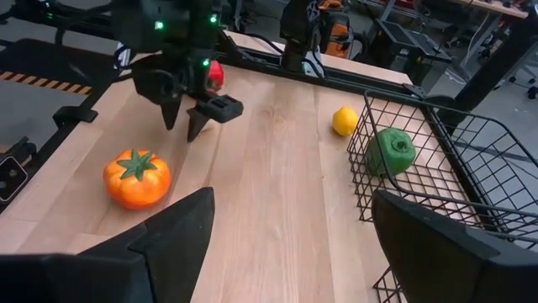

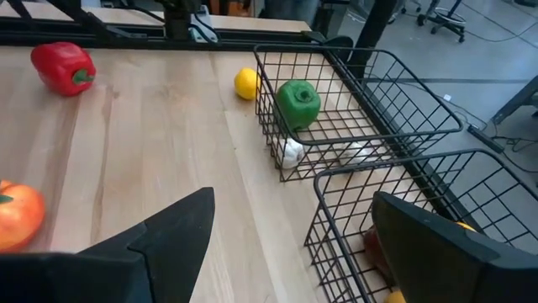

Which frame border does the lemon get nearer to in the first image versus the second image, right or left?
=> Right
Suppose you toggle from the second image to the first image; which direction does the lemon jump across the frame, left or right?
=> Right
